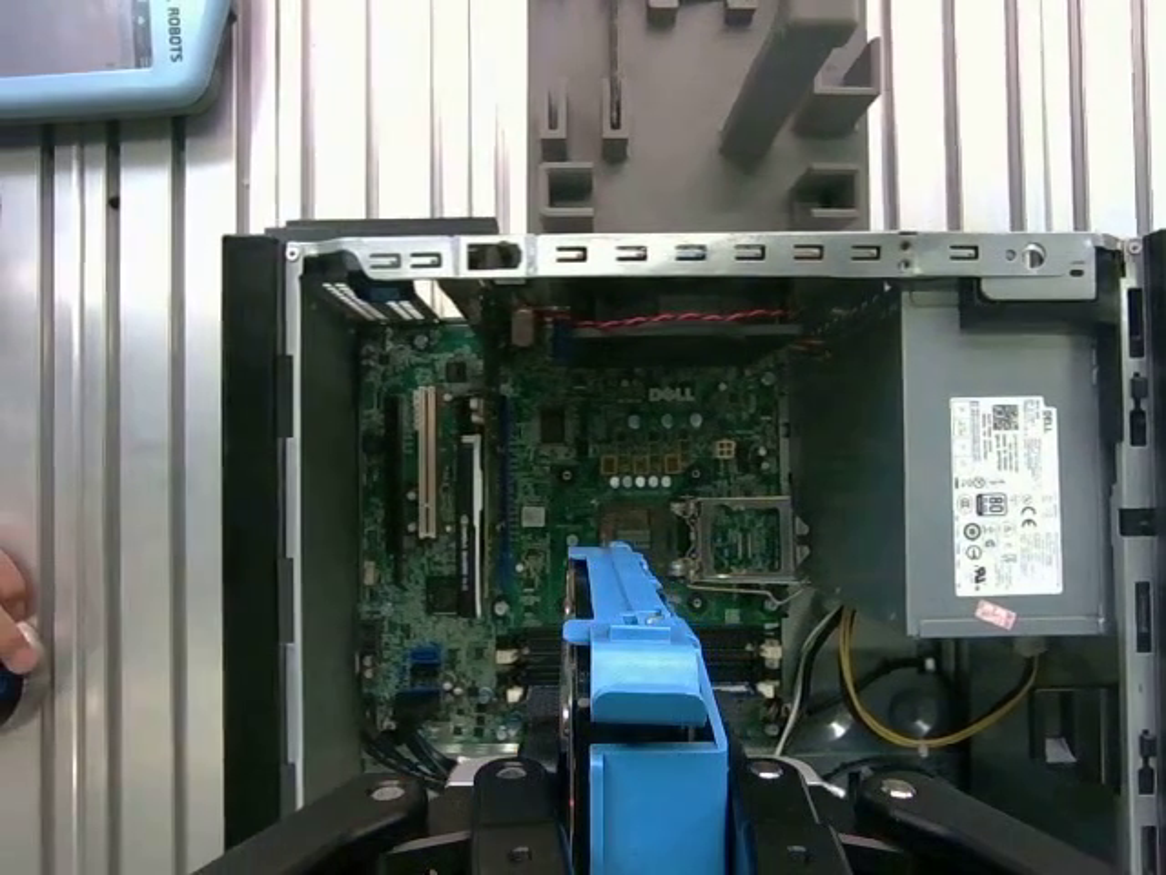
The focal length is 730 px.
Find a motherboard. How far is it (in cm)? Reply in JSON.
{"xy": [593, 436], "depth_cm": 42.0}
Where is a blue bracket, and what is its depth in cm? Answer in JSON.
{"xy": [658, 792], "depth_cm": 11.1}
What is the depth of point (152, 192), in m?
0.44
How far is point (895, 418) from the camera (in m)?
0.29
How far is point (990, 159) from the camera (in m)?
0.45
